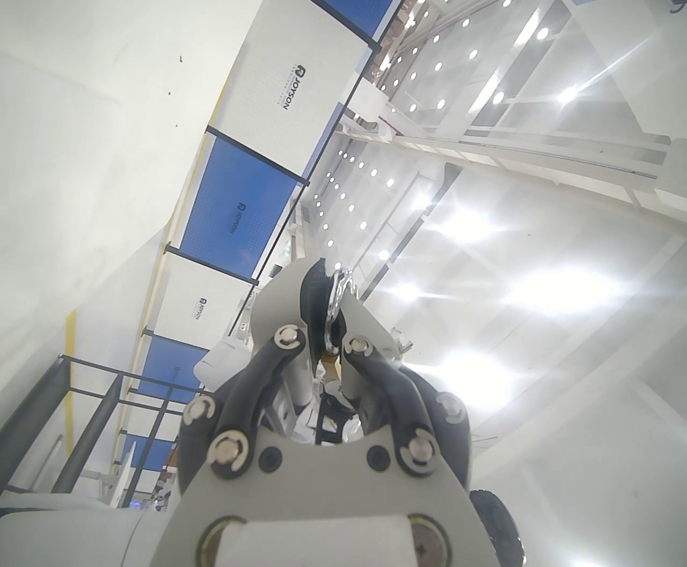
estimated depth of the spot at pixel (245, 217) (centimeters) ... 300.1
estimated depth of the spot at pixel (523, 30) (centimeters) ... 439.0
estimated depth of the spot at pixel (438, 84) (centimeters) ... 589.2
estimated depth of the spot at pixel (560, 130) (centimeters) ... 355.2
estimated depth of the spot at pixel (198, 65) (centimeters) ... 31.4
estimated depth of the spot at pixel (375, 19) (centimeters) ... 216.5
